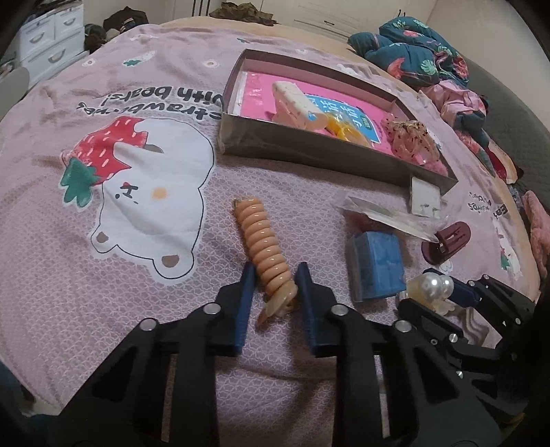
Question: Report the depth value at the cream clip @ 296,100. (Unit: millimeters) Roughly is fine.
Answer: Around 176 millimeters.

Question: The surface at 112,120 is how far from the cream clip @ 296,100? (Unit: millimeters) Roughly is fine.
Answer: About 192 millimeters.

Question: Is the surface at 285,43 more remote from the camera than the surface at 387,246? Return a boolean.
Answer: true

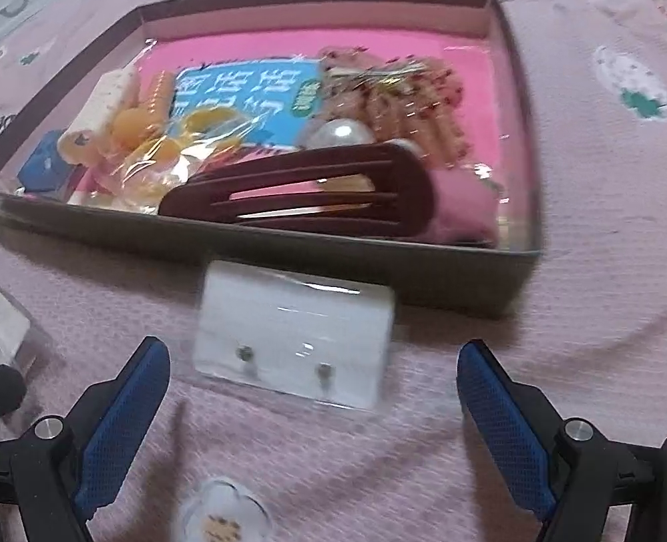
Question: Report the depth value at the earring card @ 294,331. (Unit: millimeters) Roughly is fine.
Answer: Around 129 millimeters.

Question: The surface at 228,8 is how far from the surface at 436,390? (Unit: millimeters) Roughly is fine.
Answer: About 312 millimeters.

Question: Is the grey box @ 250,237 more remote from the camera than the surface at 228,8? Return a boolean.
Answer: false

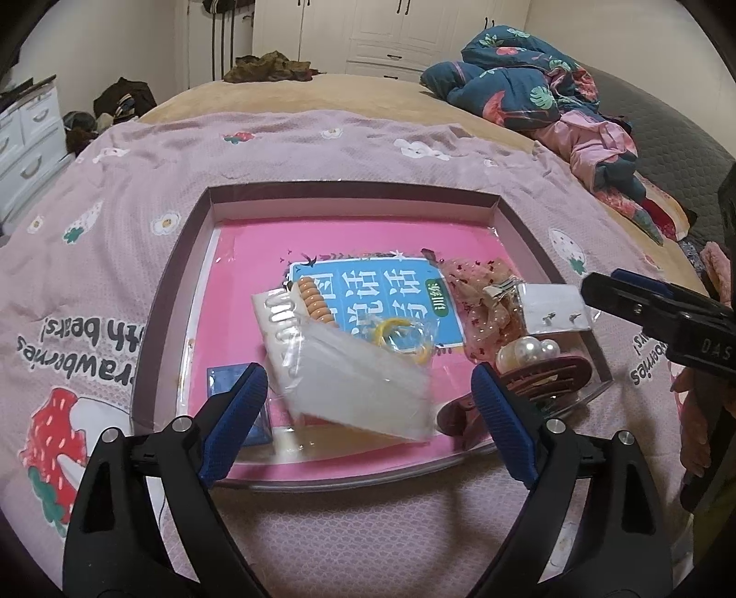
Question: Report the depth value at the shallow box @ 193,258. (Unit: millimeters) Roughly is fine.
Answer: Around 190 millimeters.

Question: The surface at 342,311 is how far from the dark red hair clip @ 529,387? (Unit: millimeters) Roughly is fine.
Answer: About 133 millimeters.

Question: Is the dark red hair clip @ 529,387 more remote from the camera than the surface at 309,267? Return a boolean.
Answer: false

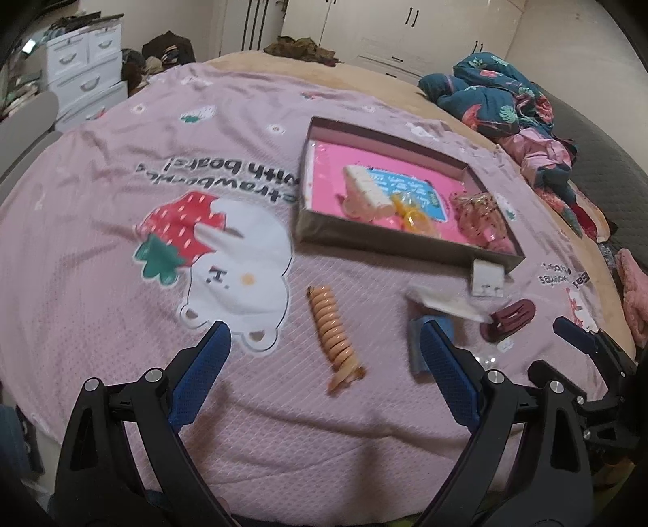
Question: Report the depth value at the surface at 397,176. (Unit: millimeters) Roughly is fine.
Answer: Around 344 millimeters.

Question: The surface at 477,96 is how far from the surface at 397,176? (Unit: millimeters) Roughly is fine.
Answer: About 1055 millimeters.

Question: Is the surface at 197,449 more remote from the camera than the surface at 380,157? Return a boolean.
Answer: false

